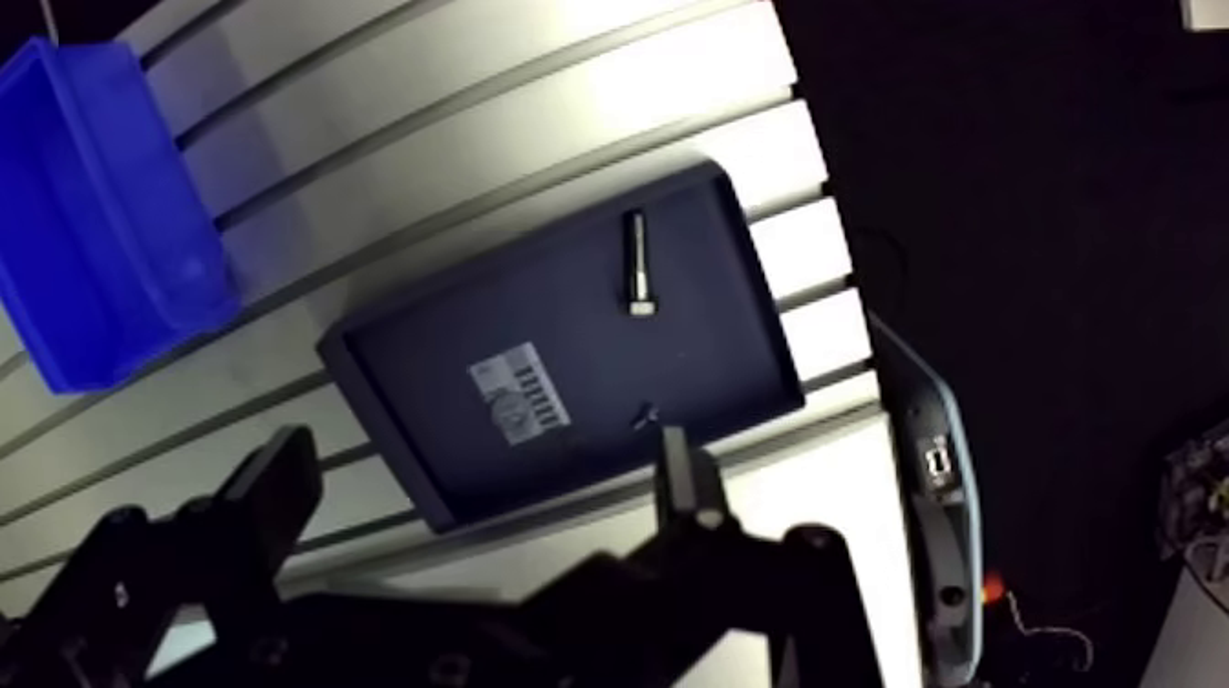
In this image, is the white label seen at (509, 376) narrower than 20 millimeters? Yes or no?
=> No
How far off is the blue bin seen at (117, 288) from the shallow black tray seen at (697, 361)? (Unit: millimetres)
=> 331 millimeters
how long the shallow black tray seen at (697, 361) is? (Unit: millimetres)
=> 208 millimeters
